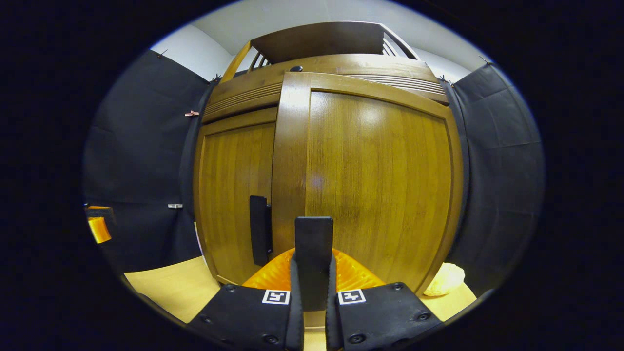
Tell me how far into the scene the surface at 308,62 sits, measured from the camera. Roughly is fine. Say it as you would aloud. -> two hundred forty-five millimetres
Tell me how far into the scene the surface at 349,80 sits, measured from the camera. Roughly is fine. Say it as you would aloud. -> one hundred forty-seven millimetres
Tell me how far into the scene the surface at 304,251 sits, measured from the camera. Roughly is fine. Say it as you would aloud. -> one hundred two millimetres
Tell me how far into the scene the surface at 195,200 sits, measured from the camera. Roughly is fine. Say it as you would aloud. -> three hundred millimetres
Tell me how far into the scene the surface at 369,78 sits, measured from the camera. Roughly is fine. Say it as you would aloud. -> two hundred nine millimetres
